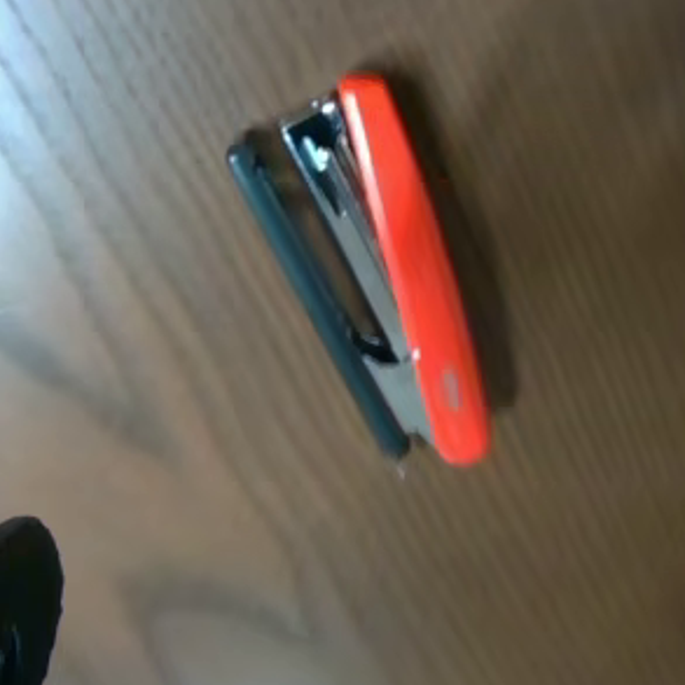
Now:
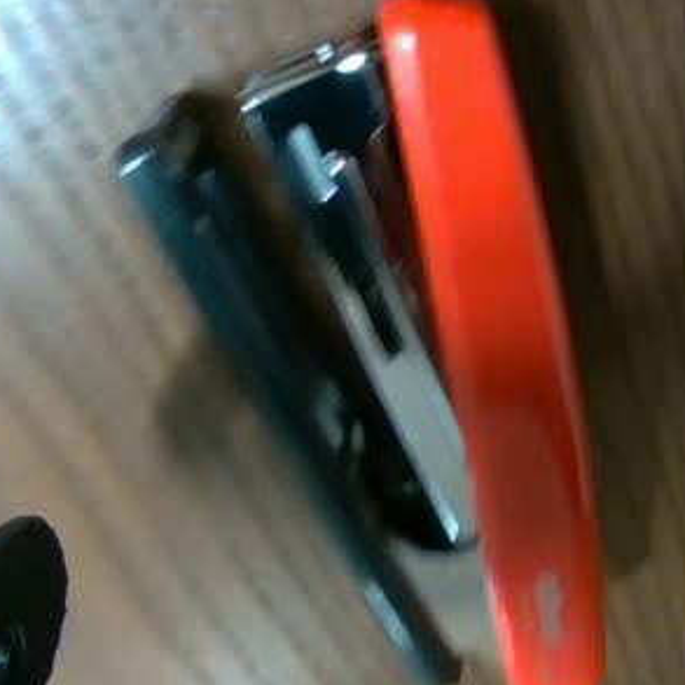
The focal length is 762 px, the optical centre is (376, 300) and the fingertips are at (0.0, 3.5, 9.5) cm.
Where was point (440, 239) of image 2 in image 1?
[374, 186]
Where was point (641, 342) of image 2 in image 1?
[493, 255]
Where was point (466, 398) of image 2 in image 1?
[394, 272]
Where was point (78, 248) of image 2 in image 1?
[192, 215]
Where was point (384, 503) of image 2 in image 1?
[361, 341]
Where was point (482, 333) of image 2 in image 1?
[399, 235]
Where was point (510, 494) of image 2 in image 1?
[423, 323]
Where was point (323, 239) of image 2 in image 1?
[323, 190]
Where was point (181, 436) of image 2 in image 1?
[245, 323]
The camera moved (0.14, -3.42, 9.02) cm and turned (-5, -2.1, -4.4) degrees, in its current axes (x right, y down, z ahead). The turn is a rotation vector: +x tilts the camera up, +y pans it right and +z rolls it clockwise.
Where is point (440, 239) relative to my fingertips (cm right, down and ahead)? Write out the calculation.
Same point in image 1: (374, 186)
Lens distortion: small
Corrected for the turn = (374, 186) rotated by (5, 2.1, 4.4) degrees = (414, 118)
Shift in y = 118 − 239 = -121 px
Pixels from centre = 118 − 300 = -182 px
Depth = (focal length × move down − pixels from centre × move ahead) ÷ shift = (762 × (-3.42) − (-182) × 9.02) ÷ (-121) = (-2606.04 − (-1641.64)) ÷ (-121) = -964.4 ÷ (-121) = 8.0 cm
Right of the camera = (x − centre x) × depth ÷ focal length = (440 − 376) × 8.0 ÷ 762 = 0.7 cm
Down from the camera = (y − centre y) × depth ÷ focal length = (239 − 300) × 8.0 ÷ 762 = -0.6 cm
From the fingertips = (right, down, depth) − fingertips = (0.7, -0.6, 8.0) − (0.0, 3.5, 9.5) = (0.7, -4.1, -1.5) cm
Would closing now pinch that exact spot? no
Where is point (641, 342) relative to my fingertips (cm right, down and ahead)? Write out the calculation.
Same point in image 1: (493, 255)
Lens distortion: small
Corrected for the turn = (493, 255) rotated by (5, 2.1, 4.4) degrees = (529, 198)
Shift in y = 198 − 342 = -144 px
Pixels from centre = 198 − 300 = -102 px
Depth = (focal length × move down − pixels from centre × move ahead) ÷ shift = (762 × (-3.42) − (-102) × 9.02) ÷ (-144) = (-2606.04 − (-920.04)) ÷ (-144) = -1686 ÷ (-144) = 11.7 cm
Right of the camera = (x − centre x) × depth ÷ focal length = (641 − 376) × 11.7 ÷ 762 = 4.1 cm
Down from the camera = (y − centre y) × depth ÷ focal length = (342 − 300) × 11.7 ÷ 762 = 0.6 cm
From the fingertips = (right, down, depth) − fingertips = (4.1, 0.6, 11.7) − (0.0, 3.5, 9.5) = (4.1, -2.9, 2.2) cm
Would closing now pinch that exact spot? no
